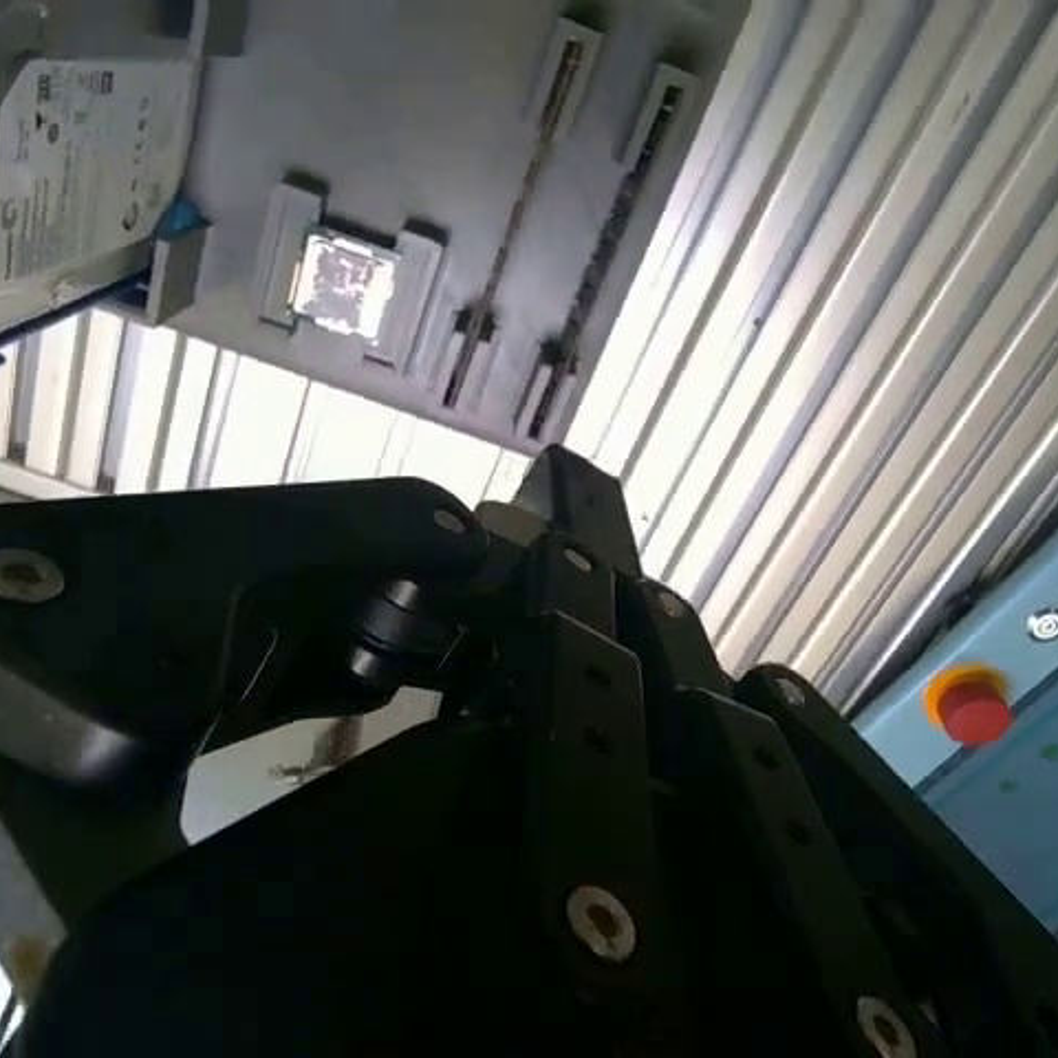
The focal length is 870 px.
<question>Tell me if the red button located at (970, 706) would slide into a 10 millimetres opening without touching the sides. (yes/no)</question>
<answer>No</answer>
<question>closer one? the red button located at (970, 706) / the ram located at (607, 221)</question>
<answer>The ram</answer>
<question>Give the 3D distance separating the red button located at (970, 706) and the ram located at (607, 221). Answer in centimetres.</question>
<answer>26.1 centimetres</answer>
